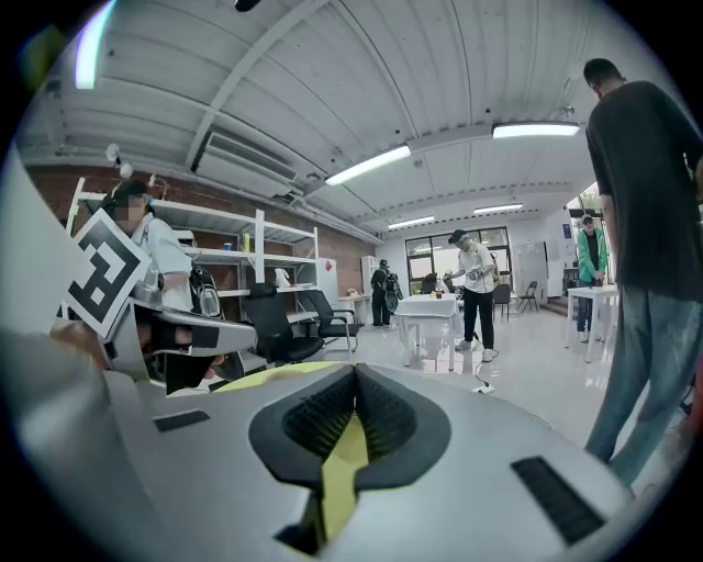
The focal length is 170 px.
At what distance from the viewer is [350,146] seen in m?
1.96

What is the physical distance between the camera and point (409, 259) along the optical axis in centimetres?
552.2

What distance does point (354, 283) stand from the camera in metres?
4.91

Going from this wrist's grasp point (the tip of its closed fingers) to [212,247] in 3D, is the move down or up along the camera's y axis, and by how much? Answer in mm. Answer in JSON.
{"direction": "up", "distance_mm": 502}

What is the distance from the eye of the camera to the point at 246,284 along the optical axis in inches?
84.82

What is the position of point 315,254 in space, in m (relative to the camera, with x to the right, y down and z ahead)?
(-0.691, -0.455, 2.674)

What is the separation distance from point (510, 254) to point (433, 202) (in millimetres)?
3102

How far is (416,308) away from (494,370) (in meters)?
1.16

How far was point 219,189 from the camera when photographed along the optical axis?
180.3 cm

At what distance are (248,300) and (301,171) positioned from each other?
2.20m

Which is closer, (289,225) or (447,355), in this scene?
(447,355)

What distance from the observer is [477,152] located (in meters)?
1.88

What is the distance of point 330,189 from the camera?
302.7cm

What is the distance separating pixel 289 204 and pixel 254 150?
47.09 inches

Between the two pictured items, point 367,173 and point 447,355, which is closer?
point 447,355

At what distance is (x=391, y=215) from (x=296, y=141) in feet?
9.55

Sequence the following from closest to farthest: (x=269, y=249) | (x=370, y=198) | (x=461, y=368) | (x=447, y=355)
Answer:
1. (x=461, y=368)
2. (x=447, y=355)
3. (x=269, y=249)
4. (x=370, y=198)

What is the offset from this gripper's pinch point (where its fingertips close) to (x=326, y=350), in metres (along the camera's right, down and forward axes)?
(-0.492, 1.065, 2.440)

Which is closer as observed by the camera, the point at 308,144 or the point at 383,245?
the point at 308,144

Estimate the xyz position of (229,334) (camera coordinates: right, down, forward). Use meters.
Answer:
(-0.124, 0.051, 0.133)

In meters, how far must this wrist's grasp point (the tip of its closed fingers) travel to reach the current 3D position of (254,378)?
0.53

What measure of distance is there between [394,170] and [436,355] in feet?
9.97

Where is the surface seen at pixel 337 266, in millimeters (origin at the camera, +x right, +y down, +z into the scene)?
(-513, -399, 4244)

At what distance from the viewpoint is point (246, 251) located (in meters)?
1.72

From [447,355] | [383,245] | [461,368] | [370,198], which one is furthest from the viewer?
[383,245]

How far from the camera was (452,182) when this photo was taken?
2854 millimetres

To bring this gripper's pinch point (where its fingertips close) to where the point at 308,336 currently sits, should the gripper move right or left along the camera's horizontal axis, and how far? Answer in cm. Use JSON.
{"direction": "left", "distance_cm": 56.1}
